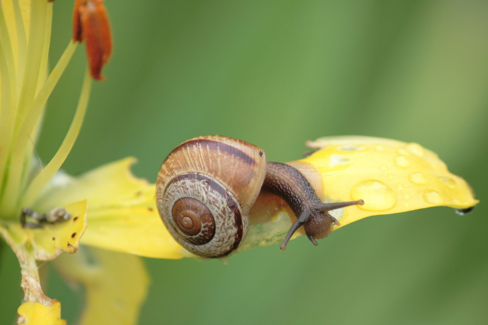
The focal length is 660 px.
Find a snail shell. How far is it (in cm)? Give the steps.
Pixel: (210, 193)
Endpoints: (190, 251), (228, 137)
Span in the image = √((228 - 190)² + (251 - 137)²) = 120 px
Physical span ≈ 1.9 cm
Depth = focal length · physical span / span in the image = 660 · 1.9 / 120 = 10.4 cm
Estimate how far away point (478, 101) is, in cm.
11.2
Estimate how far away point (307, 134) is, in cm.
11.6
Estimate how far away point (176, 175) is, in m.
0.10
